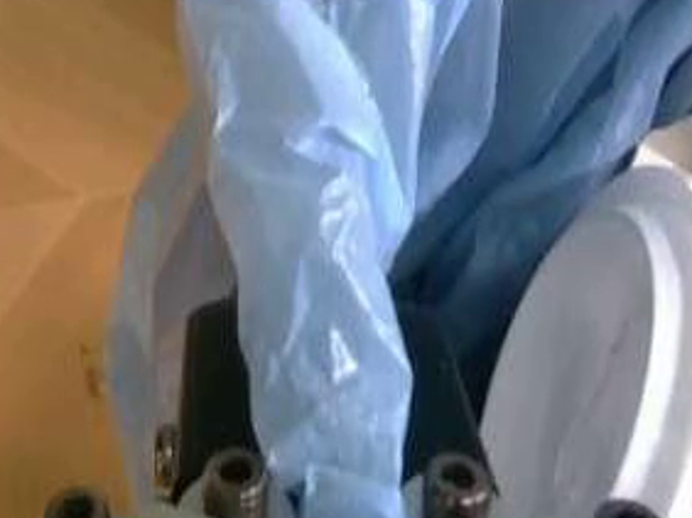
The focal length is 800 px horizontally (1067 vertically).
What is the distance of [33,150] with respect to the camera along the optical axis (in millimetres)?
596

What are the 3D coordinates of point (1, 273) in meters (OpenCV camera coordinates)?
(-0.246, 0.007, 0.539)

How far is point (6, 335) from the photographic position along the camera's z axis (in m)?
0.518

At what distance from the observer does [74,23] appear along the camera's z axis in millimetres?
673

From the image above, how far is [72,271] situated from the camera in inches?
21.84

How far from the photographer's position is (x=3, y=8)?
2.171 feet

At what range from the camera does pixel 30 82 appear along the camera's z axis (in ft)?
2.061

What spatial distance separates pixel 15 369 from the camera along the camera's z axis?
50.8 centimetres

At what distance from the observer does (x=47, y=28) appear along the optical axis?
663 millimetres

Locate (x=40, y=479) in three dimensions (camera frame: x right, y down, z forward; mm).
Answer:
(-192, 104, 477)

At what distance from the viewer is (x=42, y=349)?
0.519 metres
